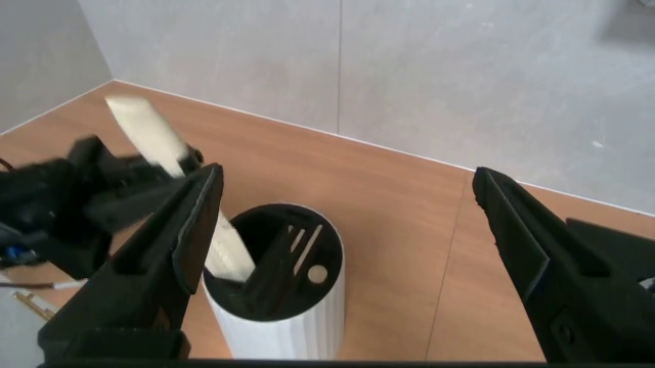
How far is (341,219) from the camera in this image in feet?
2.049

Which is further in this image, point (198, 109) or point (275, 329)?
point (198, 109)

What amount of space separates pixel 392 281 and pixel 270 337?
266 mm

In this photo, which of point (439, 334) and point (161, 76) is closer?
point (439, 334)

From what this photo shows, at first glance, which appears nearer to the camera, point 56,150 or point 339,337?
point 339,337

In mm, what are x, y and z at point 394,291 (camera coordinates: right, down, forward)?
(105, 168, 513)

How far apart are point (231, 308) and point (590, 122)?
1.914 ft

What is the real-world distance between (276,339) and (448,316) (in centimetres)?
28.3

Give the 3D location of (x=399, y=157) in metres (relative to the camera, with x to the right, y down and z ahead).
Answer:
(0.160, -0.055, 0.730)

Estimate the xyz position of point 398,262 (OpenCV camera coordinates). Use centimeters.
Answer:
(12.0, 13.1, 55.3)

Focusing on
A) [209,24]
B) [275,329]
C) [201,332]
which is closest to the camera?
[275,329]

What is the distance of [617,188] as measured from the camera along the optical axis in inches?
22.33

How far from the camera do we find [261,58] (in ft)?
2.312

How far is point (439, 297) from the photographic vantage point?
19.87 inches

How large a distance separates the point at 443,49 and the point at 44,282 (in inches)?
29.25

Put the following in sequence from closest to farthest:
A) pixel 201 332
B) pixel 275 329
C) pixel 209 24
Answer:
pixel 275 329 → pixel 201 332 → pixel 209 24

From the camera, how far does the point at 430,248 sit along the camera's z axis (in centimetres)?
57.3

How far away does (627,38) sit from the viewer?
1.438ft

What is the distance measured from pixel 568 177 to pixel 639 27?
0.828ft

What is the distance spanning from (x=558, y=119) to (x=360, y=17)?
364 mm

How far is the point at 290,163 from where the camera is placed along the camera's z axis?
2.468 ft

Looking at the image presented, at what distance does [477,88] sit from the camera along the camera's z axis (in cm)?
55.9

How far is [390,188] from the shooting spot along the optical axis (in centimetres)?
68.3
